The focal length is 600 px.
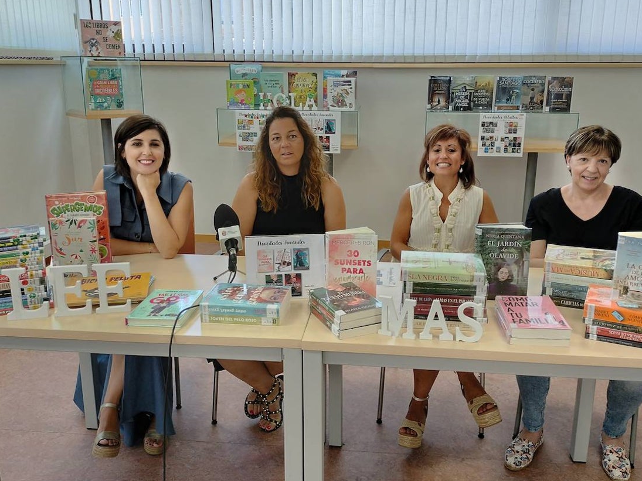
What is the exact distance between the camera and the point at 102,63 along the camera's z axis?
14.1 ft

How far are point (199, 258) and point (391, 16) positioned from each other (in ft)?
10.1

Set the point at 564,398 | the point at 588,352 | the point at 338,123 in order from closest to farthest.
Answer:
the point at 588,352
the point at 564,398
the point at 338,123

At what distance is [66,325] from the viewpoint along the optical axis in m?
1.73

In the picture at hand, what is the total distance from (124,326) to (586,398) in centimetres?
166

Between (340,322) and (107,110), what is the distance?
11.0 feet

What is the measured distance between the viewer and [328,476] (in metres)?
2.20

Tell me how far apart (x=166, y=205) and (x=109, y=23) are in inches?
95.5

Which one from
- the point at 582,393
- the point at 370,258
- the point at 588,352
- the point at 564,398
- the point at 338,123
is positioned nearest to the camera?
the point at 588,352

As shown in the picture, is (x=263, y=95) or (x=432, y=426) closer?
(x=432, y=426)

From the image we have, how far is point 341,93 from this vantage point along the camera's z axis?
4432 millimetres

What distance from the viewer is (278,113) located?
2666 mm

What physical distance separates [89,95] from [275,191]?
236 centimetres

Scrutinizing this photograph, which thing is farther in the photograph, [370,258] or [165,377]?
[165,377]

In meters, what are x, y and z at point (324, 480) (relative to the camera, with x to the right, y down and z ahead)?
(0.01, 0.82, 2.05)

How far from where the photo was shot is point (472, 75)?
4239 millimetres

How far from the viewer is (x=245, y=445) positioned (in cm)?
238

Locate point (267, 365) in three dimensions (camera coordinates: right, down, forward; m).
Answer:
(-0.22, 0.51, 2.45)

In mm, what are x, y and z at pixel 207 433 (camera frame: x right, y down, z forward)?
(-461, 785, 2457)

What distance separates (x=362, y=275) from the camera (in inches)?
72.0

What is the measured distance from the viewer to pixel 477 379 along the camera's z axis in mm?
2331

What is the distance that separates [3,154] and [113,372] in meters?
2.33
